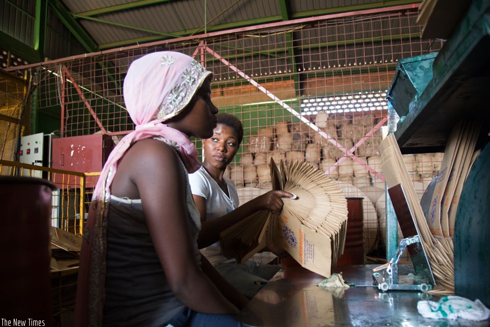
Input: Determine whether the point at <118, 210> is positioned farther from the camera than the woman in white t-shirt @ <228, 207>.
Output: no
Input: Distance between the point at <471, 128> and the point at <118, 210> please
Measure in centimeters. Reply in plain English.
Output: The straight-line distance between the point at <471, 128> and the point at <118, 210> is 140.3 cm.
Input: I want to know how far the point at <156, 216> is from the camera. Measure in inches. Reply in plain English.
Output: The depth of the point at <156, 216> is 70.9 in.
